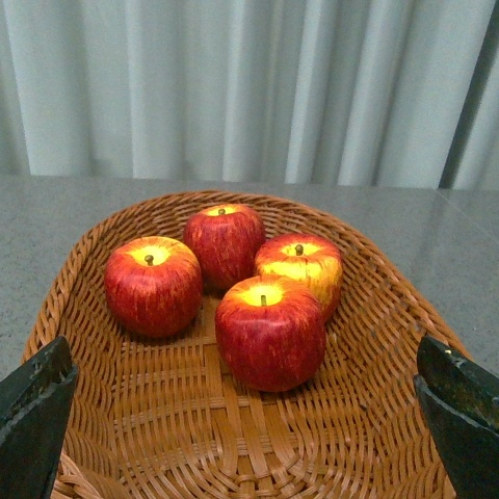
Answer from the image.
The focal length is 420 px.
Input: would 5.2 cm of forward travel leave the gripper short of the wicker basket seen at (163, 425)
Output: Yes.
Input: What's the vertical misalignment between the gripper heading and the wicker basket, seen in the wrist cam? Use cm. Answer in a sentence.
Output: I'd say 14.3 cm down.
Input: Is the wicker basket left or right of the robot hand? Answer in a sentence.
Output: Pretty sure it's left.
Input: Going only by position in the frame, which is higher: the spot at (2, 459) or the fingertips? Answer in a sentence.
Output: The fingertips are higher in the frame.
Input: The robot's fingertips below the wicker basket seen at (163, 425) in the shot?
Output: No.
